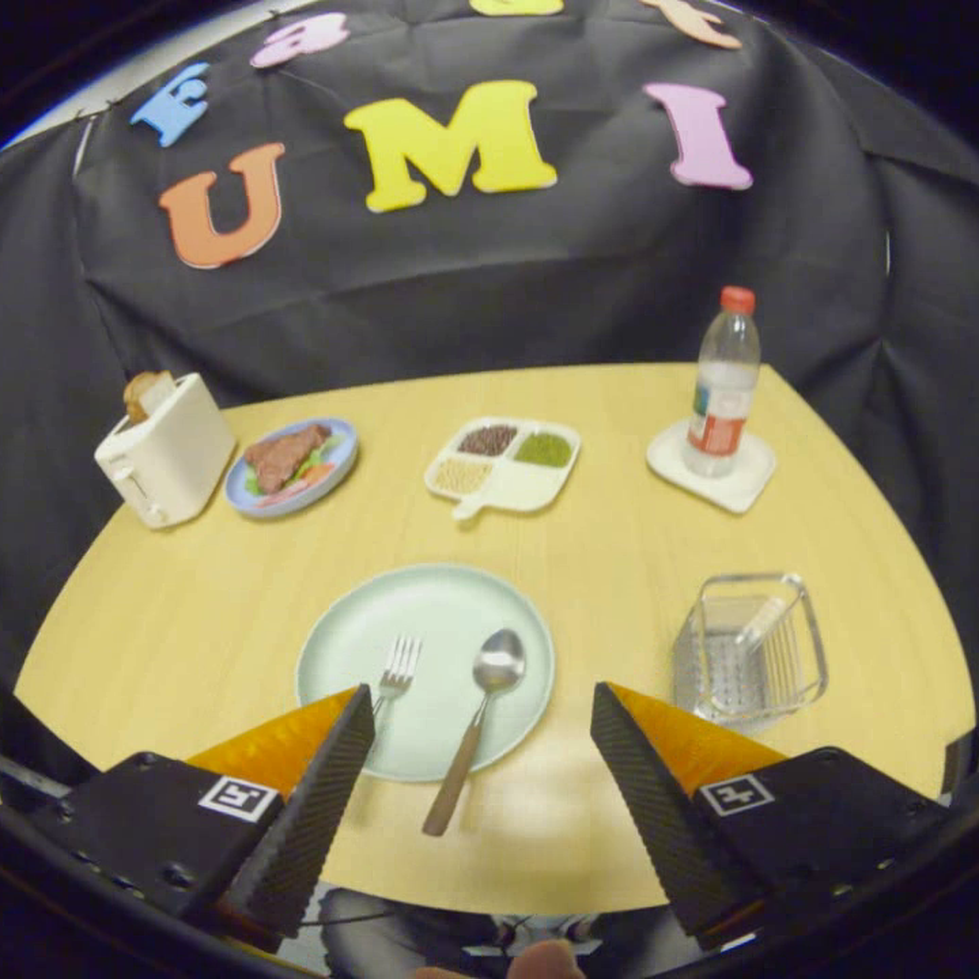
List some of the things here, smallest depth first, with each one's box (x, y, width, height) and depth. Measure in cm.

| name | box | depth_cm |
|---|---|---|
| metal wire basket | [673, 572, 154, 157] | 27.5 |
| metal spoon | [423, 630, 103, 206] | 30.3 |
| metal fork | [373, 635, 49, 82] | 32.2 |
| plastic bottle | [683, 286, 77, 193] | 34.9 |
| light green plate | [296, 564, 257, 218] | 35.2 |
| bread slice | [122, 371, 51, 53] | 40.7 |
| white divided dish | [646, 420, 130, 94] | 42.0 |
| white toaster | [94, 374, 141, 155] | 43.1 |
| white divided dish | [424, 416, 157, 105] | 46.8 |
| steak | [243, 424, 87, 71] | 52.3 |
| blue plate | [224, 417, 135, 102] | 54.5 |

